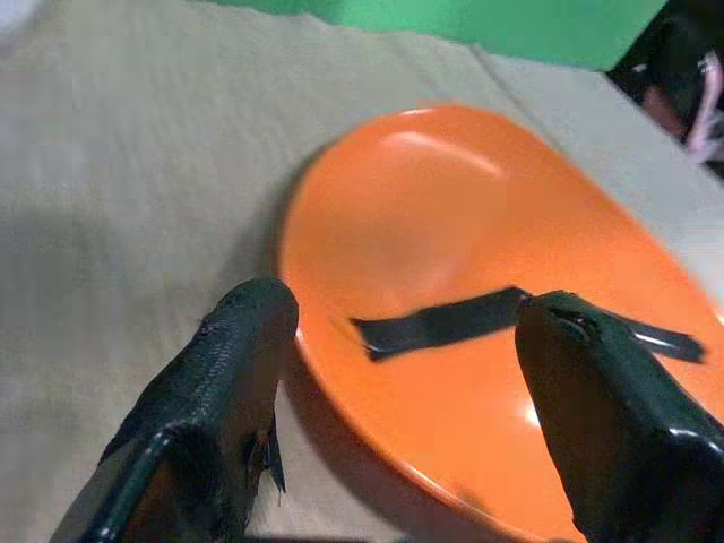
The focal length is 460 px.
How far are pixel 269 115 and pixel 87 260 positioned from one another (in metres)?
0.125

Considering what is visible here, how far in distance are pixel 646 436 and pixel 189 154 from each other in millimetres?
199

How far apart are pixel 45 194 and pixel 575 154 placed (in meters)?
0.353

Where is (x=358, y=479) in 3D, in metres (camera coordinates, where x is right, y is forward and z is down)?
(-0.002, 0.146, 0.066)

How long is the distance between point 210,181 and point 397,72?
7.40 inches

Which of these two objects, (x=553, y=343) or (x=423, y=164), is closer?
(x=553, y=343)

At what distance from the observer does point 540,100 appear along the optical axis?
406mm

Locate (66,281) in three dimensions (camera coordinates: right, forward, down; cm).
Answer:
(-9.8, 15.0, 0.3)

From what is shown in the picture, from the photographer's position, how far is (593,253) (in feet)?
0.878

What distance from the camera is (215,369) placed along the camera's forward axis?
6.6cm

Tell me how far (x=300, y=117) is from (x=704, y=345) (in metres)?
0.248

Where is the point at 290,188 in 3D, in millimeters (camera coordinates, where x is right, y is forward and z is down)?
(-35, 216, -38)

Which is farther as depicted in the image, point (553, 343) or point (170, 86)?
point (170, 86)

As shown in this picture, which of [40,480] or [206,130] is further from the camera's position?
[206,130]

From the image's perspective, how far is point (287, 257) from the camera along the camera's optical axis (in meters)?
0.167

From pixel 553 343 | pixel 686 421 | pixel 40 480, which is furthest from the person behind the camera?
pixel 40 480

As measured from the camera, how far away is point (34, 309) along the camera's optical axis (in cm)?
14.2

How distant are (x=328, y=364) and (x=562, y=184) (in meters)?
0.212

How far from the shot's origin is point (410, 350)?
7.03 inches

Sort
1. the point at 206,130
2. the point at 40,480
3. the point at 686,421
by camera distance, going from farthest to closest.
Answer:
the point at 206,130 > the point at 40,480 > the point at 686,421

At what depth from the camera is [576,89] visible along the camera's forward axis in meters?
0.459

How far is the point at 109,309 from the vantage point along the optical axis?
0.494 feet

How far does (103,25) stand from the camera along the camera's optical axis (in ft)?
0.762
